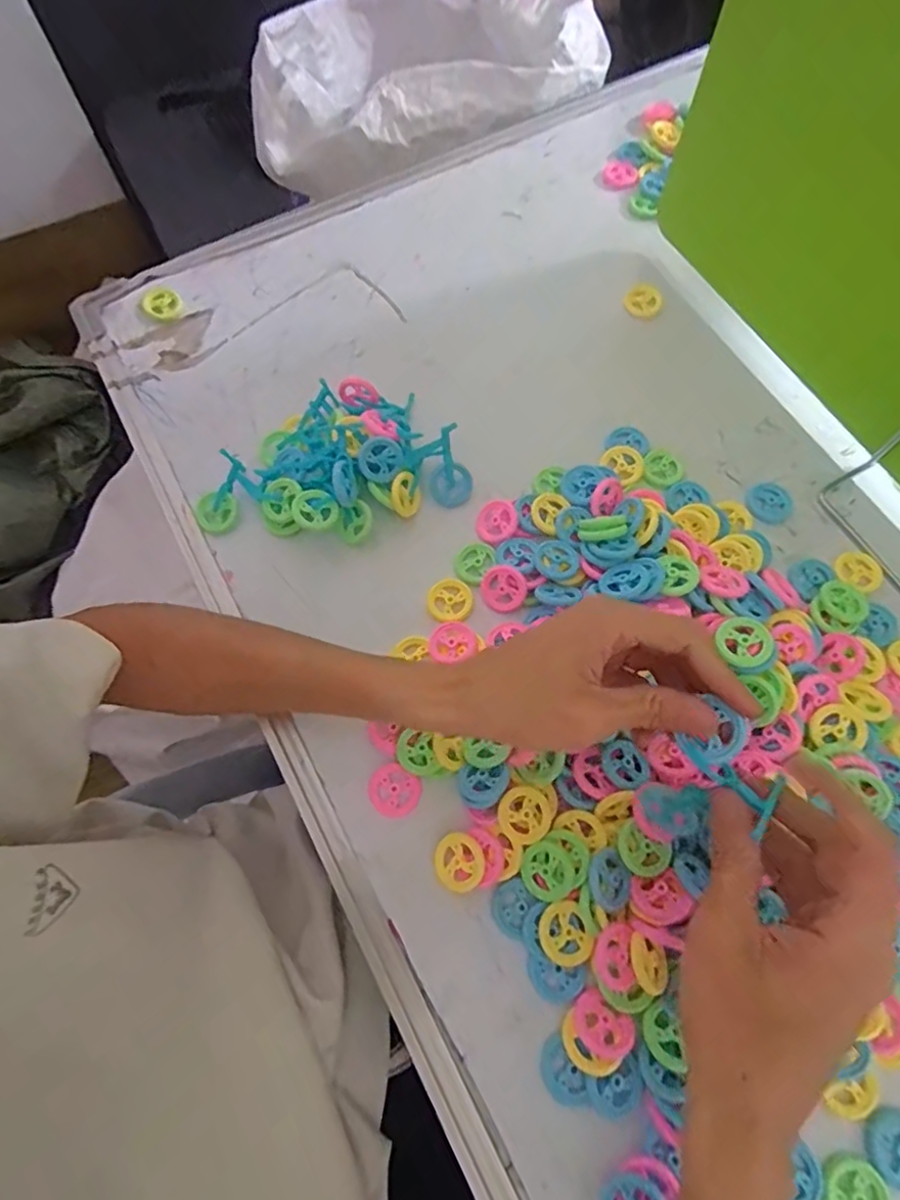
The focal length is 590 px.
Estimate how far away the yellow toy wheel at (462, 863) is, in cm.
32.6
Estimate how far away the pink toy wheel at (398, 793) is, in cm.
34.6
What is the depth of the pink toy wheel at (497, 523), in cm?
40.3
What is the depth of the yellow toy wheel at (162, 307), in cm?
49.0
